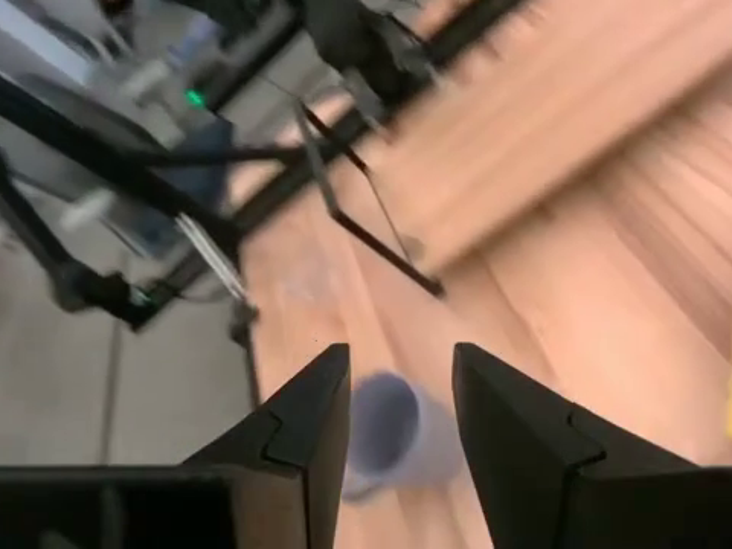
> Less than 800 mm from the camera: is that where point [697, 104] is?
Yes.
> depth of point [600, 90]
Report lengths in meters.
0.475 m or so.
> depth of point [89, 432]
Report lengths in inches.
104.3 in from the camera.
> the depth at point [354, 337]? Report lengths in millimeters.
Estimated at 587 mm.
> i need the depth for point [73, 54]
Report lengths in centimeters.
Looks like 423.7 cm.
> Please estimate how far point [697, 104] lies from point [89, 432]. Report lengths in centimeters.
~302.7 cm
